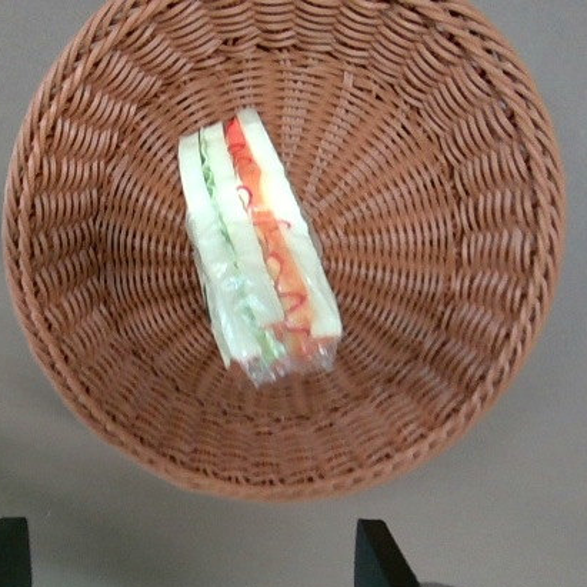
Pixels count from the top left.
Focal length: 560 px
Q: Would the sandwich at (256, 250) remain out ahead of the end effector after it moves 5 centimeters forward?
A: yes
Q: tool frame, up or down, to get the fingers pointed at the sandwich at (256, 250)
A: up
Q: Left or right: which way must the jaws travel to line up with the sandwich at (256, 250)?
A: right
